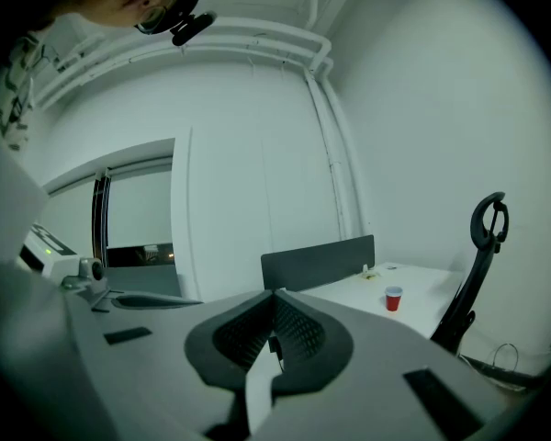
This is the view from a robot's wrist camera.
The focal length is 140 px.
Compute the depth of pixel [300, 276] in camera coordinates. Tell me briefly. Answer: Estimated at 72.8 cm.
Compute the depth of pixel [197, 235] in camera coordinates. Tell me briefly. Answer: Estimated at 72.3 cm.
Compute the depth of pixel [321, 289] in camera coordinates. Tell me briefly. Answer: Estimated at 71.9 cm.
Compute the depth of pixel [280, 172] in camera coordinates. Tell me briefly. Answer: Estimated at 89.1 cm.
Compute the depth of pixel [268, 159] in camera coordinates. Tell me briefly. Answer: Estimated at 88.0 cm.
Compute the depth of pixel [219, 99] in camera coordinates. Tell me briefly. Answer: Estimated at 83.9 cm.
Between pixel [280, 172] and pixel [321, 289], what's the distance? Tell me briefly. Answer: Somewhere around 77.1 cm.
